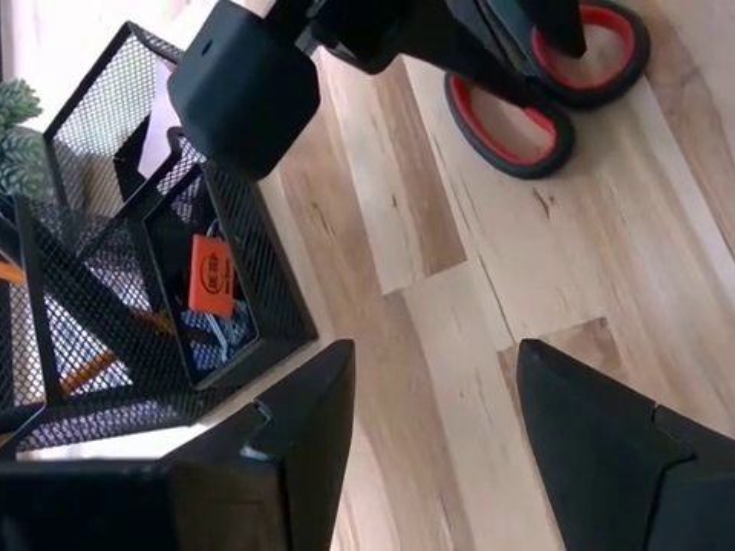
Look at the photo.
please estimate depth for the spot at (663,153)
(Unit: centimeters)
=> 17.3 centimeters
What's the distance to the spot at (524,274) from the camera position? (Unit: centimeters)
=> 19.7 centimeters
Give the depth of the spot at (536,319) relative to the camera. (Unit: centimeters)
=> 19.2 centimeters
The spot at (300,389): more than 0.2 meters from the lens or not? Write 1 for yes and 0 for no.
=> 0
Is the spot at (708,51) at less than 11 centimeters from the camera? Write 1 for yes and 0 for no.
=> 0
